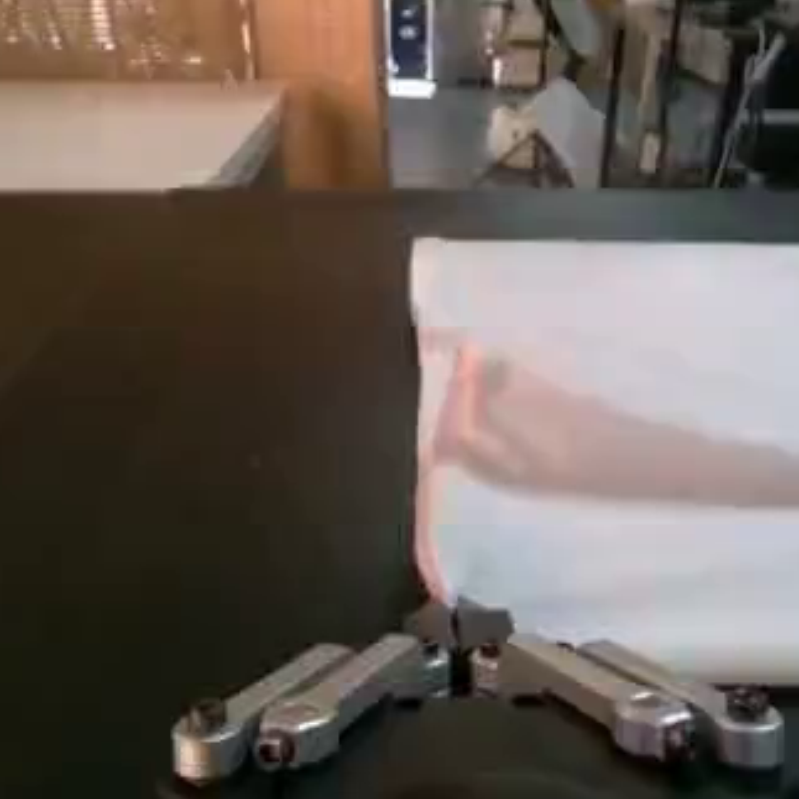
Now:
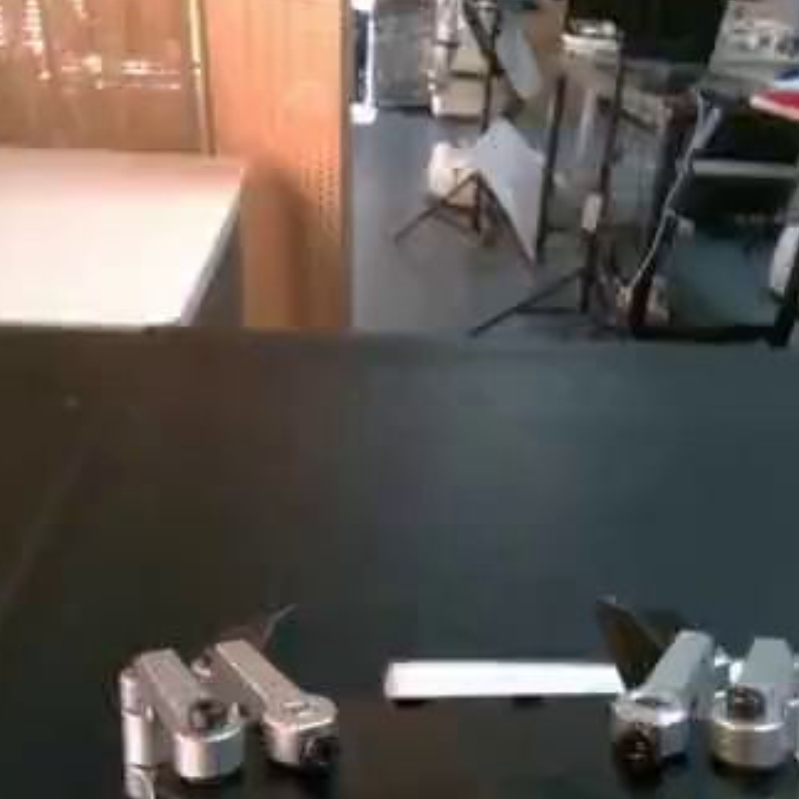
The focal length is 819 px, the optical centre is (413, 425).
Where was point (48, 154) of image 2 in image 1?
[99, 84]
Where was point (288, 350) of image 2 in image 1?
[307, 202]
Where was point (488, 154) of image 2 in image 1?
[545, 110]
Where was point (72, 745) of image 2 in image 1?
[67, 458]
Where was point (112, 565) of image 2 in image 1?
[120, 344]
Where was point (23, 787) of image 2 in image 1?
[19, 484]
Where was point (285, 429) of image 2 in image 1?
[297, 254]
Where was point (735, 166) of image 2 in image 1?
out of view
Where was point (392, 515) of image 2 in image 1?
[391, 309]
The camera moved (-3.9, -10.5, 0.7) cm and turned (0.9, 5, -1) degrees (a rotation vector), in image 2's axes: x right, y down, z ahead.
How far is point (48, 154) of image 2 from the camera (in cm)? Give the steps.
Same point in image 1: (99, 84)
Lens distortion: small
Corrected for the turn = (99, 84) rotated by (-0.9, -5, 1) degrees = (23, 80)
Shift in y = 80 - 154 = -74 px
Pixels from centre = 80 - 425 = -345 px
Depth = (focal length * move down - pixels from centre * move ahead) / shift = (819 * (-10.5) - (-345) * 0.7) / (-74) = (-8599.5 - (-241.5)) / (-74) = -8358 / (-74) = 112.9 cm
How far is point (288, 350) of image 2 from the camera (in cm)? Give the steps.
Same point in image 1: (307, 202)
Lens distortion: small
Corrected for the turn = (307, 202) rotated by (-0.9, -5, 1) degrees = (238, 210)
Shift in y = 210 - 350 = -140 px
Pixels from centre = 210 - 425 = -215 px
Depth = (focal length * move down - pixels from centre * move ahead) / shift = (819 * (-10.5) - (-215) * 0.7) / (-140) = (-8599.5 - (-150.5)) / (-140) = -8449 / (-140) = 60.4 cm
